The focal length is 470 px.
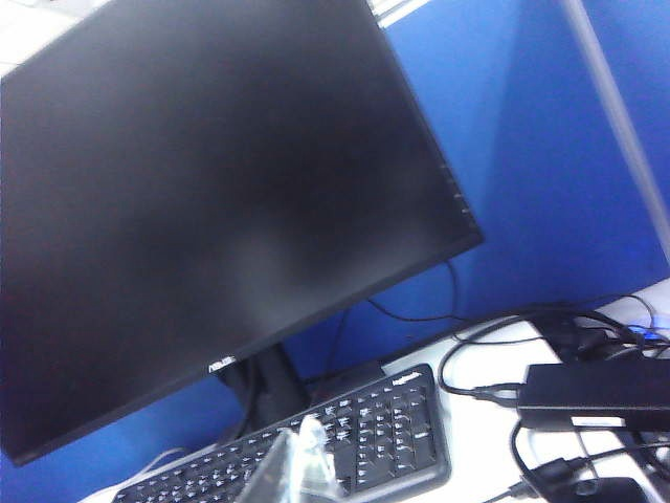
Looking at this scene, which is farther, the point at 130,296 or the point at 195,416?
the point at 195,416

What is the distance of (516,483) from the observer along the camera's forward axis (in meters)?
0.351

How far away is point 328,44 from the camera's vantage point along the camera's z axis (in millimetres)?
433

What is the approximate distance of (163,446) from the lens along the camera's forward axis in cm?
72.8

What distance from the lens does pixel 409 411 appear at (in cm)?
47.3

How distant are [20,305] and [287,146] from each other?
0.342 meters

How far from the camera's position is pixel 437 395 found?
49.4cm

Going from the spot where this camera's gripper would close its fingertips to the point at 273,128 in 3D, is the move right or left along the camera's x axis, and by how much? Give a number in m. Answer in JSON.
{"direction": "left", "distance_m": 0.056}

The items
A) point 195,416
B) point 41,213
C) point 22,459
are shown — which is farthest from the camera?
point 195,416

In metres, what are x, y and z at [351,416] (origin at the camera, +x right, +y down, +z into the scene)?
(0.011, 0.178, 0.511)

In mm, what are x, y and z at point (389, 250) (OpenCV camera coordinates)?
(50, 1, 484)

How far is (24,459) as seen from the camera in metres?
0.579

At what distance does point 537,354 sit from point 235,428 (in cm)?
42.3

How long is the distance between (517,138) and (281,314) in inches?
14.17

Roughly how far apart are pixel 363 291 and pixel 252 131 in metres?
0.196

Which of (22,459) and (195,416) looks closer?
(22,459)

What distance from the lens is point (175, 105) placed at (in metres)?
0.457

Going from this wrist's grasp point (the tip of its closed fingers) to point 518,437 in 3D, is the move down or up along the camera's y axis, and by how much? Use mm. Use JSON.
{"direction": "down", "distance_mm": 121}

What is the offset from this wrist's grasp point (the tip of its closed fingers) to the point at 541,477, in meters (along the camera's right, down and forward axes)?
(0.149, 0.121, 0.237)

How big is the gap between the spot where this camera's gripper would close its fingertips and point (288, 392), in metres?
0.506

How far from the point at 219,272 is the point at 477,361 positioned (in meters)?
0.309

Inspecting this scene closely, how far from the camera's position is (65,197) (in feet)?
1.595

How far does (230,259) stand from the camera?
1.626 ft

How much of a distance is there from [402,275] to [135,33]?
1.132ft

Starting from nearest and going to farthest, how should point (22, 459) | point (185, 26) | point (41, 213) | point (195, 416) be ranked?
point (185, 26) < point (41, 213) < point (22, 459) < point (195, 416)

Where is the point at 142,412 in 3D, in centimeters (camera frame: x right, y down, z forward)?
(-29.6, 24.2, 71.5)
